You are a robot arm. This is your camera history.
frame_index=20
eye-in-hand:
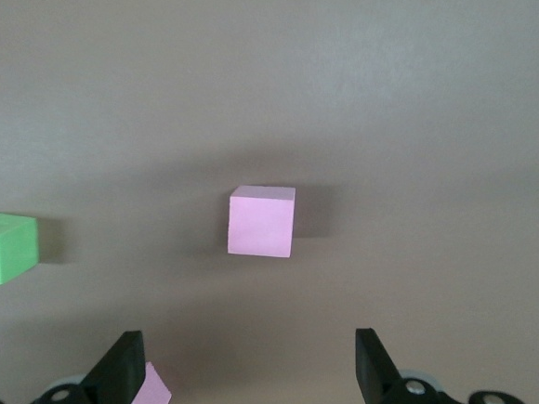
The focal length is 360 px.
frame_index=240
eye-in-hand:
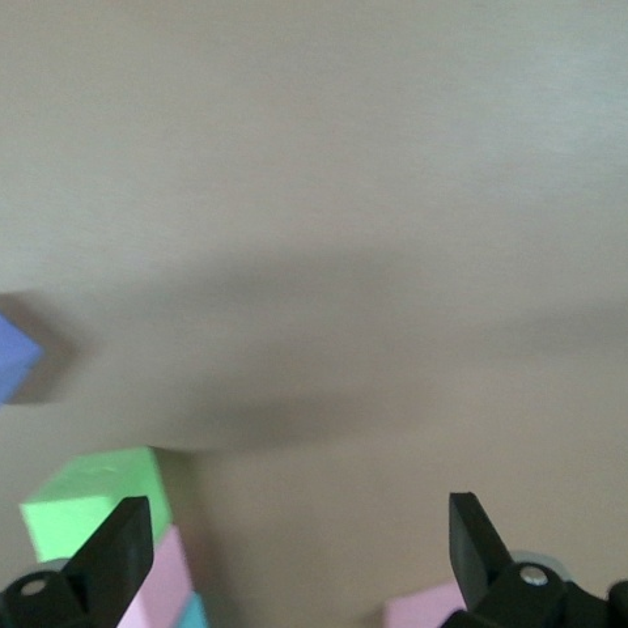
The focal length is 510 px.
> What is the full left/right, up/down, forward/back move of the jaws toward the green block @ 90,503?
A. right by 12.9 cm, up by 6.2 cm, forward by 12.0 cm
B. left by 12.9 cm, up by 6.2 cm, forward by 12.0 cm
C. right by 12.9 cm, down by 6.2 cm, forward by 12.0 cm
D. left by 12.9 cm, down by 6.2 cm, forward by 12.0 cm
D
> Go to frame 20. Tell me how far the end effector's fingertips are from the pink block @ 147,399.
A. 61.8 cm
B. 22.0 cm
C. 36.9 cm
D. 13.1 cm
C
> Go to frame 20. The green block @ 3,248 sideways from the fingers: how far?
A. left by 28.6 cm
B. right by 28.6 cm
A
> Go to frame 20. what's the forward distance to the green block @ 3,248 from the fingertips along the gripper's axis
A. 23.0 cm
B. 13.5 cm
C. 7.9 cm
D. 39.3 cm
A
